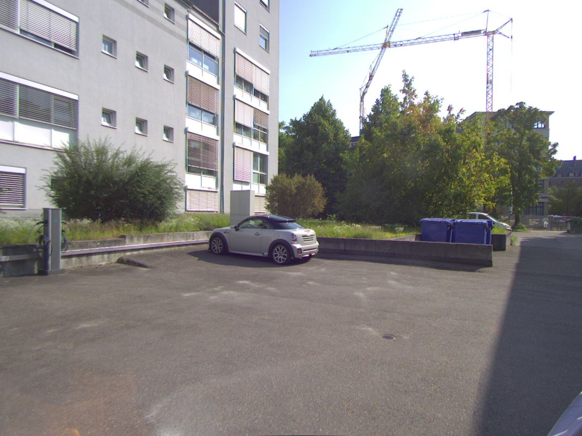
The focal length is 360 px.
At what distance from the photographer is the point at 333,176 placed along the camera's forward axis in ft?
120

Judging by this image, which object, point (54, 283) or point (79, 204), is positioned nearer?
point (54, 283)

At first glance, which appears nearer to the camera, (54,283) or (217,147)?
(54,283)

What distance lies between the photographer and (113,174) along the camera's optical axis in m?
11.1

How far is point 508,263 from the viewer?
10855mm

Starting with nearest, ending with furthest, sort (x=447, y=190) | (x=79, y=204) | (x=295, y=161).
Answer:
(x=79, y=204) → (x=447, y=190) → (x=295, y=161)

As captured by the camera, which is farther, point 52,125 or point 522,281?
point 52,125

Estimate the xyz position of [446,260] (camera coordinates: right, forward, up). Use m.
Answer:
(4.44, 10.18, -1.16)

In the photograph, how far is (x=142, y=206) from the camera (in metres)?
11.6

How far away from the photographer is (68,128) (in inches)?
579

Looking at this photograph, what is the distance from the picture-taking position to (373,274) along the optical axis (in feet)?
28.8

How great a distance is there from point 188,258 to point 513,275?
8544 mm

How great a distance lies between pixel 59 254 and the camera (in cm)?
851

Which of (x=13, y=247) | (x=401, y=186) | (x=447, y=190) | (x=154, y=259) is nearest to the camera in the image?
(x=13, y=247)

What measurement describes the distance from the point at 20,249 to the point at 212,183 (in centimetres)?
1441

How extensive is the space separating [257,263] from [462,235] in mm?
8680

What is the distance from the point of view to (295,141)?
37.5 meters

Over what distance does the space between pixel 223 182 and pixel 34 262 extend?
15.0 m

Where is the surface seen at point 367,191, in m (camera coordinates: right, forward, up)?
(4.23, 19.76, 1.42)

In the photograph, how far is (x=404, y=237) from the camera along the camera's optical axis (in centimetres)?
1299

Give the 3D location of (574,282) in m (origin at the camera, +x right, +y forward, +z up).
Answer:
(6.04, 7.51, -1.32)

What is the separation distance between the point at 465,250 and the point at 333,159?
2718cm

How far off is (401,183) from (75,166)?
14757 mm
